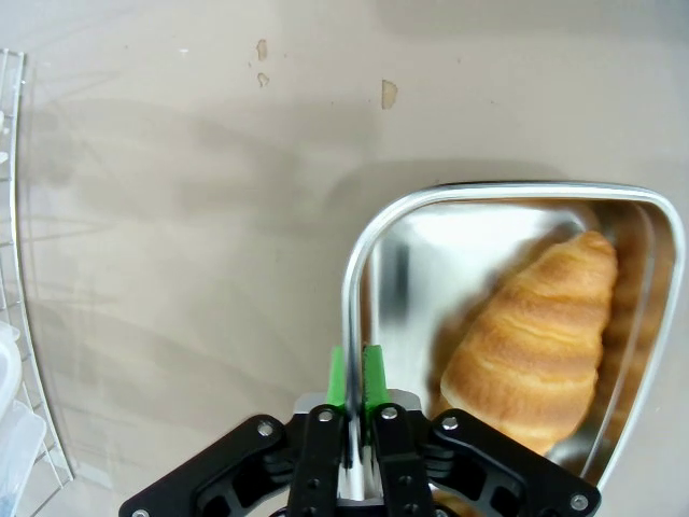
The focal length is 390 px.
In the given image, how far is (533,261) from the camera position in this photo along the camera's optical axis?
16.3 centimetres

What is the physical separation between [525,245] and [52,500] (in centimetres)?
41.7

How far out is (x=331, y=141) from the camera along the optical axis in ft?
0.524

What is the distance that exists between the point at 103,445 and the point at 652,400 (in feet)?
1.202

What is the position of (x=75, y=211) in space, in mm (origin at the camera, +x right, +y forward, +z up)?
(-141, 169, 25)

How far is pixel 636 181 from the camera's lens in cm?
15.8

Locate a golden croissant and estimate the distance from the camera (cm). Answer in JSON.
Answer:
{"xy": [533, 345], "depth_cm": 13.8}

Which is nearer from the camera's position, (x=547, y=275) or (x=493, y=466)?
(x=493, y=466)

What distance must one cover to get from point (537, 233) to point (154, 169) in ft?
0.582

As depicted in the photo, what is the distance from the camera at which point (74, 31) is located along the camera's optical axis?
14.6 centimetres

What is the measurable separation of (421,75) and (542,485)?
0.154 m

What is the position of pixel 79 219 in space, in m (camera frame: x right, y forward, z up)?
(-0.139, 0.169, 0.021)

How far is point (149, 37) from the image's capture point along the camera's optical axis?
0.149 metres

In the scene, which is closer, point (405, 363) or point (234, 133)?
point (234, 133)

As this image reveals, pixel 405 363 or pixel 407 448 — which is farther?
pixel 405 363

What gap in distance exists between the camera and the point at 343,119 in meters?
0.157

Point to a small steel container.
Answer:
[483,192]

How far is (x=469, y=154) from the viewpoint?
0.523ft

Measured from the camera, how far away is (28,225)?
17.1 cm
